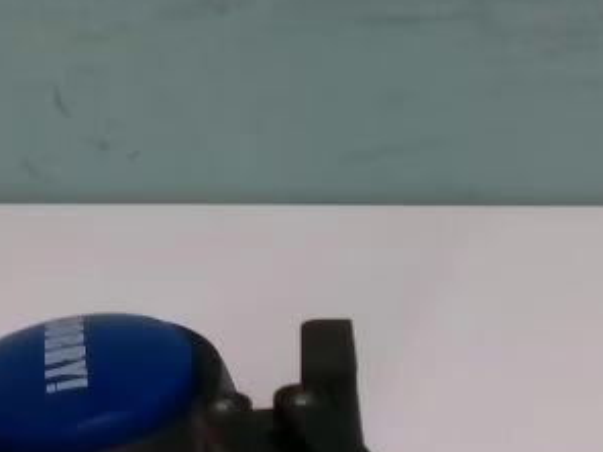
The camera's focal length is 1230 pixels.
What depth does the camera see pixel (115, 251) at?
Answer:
49.4 cm
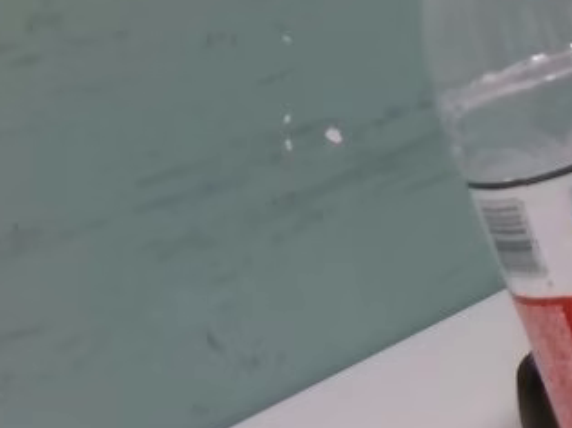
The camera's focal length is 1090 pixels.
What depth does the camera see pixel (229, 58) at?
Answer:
58.3 cm
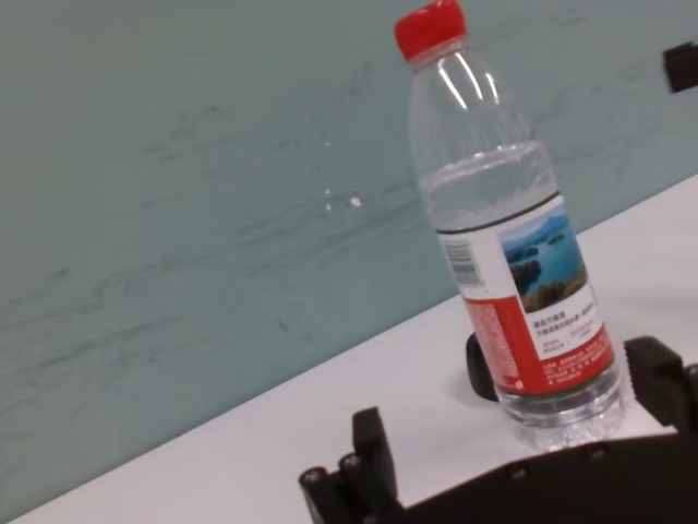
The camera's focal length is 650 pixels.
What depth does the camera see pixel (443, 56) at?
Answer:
30.5 cm
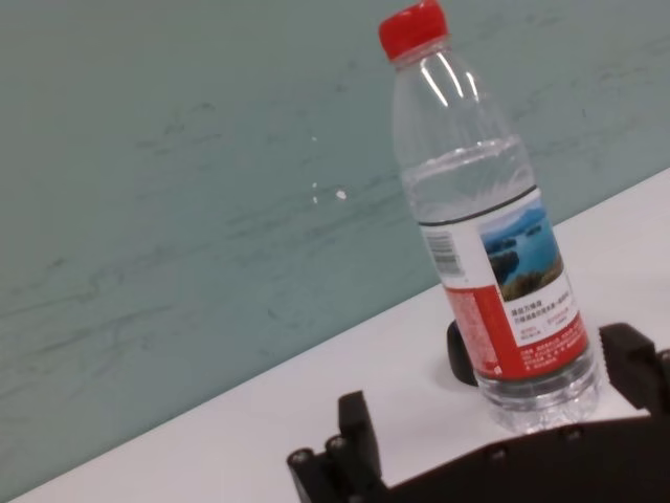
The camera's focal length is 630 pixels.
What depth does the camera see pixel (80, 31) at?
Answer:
50.9 cm
